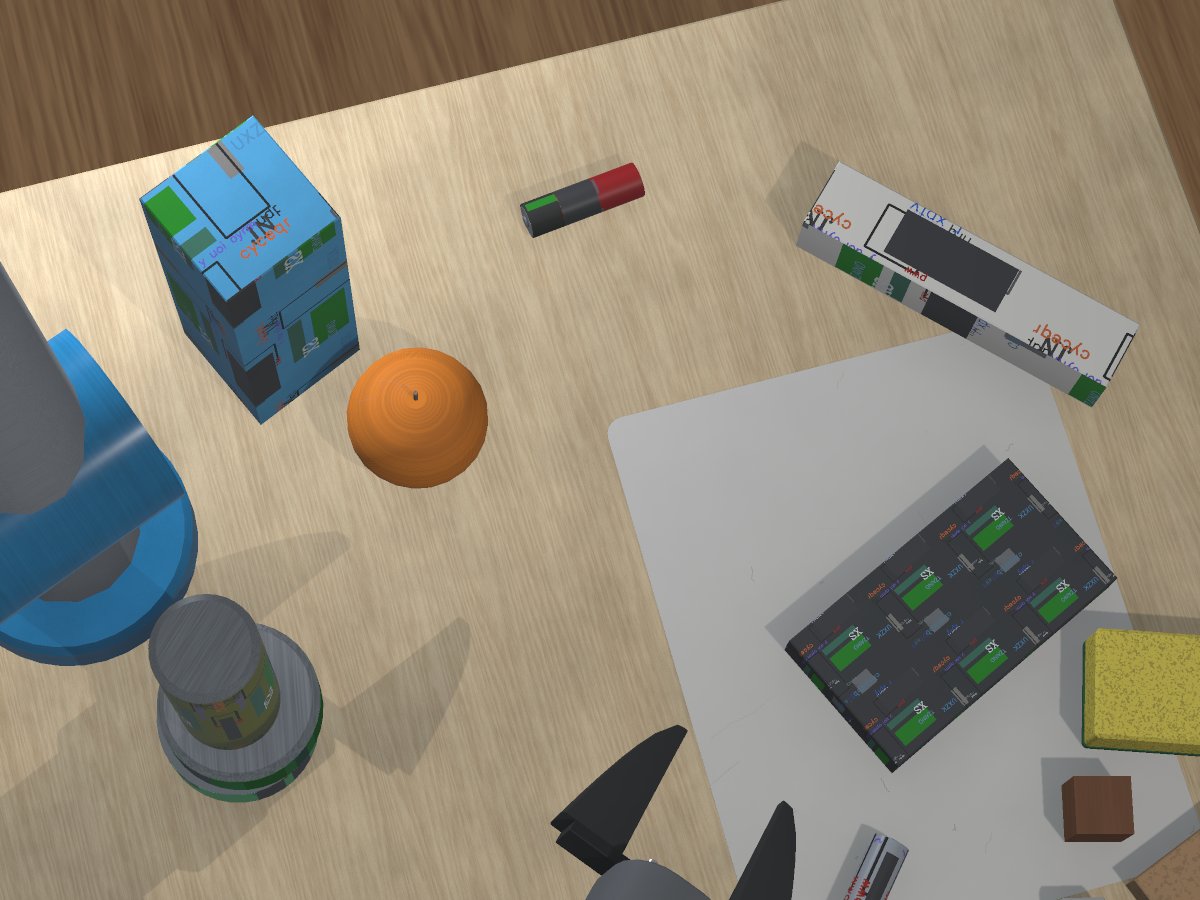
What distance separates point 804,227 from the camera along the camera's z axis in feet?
4.920

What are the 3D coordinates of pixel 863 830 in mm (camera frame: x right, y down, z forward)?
(144, 207, 1435)

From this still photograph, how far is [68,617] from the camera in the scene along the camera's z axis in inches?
55.72

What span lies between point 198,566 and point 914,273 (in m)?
0.434

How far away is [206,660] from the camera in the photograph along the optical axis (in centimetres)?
124.1

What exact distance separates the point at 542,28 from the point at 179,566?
3.318ft

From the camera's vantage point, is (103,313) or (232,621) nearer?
(232,621)

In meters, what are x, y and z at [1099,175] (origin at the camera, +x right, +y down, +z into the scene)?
(0.294, -0.162, 1.551)

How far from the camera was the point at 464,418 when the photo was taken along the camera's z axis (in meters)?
1.427

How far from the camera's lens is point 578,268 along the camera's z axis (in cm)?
152.1

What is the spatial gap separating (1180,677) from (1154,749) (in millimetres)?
44

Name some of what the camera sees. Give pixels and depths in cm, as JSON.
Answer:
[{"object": "block", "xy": [1097, 809], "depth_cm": 141.2}, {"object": "battery", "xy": [582, 200], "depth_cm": 151.1}]

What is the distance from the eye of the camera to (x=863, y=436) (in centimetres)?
149.9

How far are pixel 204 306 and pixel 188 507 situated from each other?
0.434 ft

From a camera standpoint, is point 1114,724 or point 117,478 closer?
point 117,478

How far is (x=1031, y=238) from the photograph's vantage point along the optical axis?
1.538m

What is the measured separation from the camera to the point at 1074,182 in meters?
1.549

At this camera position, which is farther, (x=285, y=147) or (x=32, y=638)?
(x=285, y=147)
